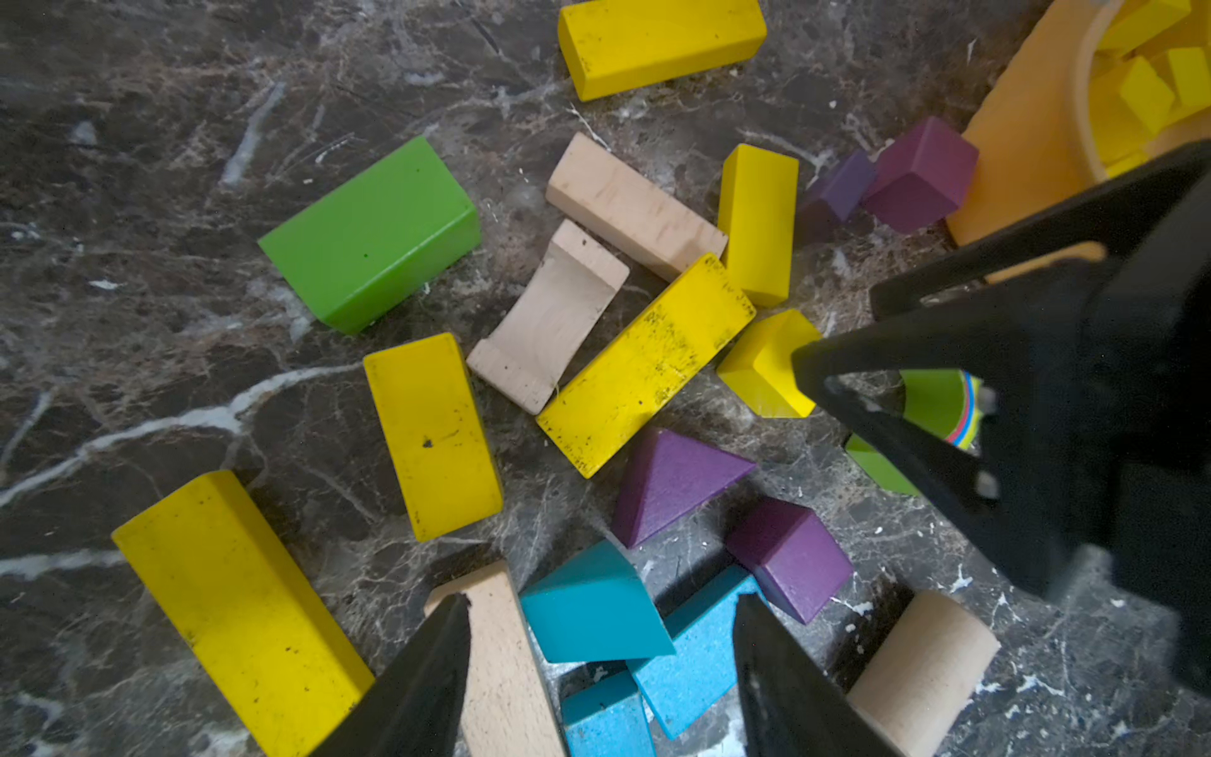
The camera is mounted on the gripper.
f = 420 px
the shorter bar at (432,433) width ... 0.029 m
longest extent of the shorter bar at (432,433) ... 0.058 m
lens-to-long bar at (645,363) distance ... 0.160 m
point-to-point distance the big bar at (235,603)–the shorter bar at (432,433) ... 0.078 m
